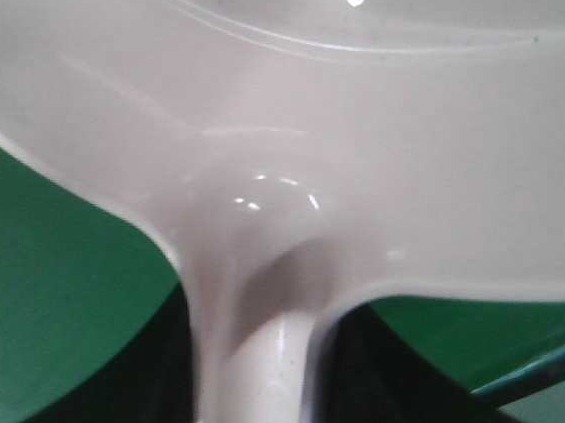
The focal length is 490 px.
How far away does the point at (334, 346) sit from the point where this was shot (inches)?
Around 3.5 inches.

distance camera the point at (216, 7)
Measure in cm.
That's 12.5 centimeters.

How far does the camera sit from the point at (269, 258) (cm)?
The camera is 10.6 centimeters from the point at (269, 258).

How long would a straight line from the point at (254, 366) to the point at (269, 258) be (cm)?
The distance is about 4.9 centimeters.

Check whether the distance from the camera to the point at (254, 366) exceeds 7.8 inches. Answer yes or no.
No

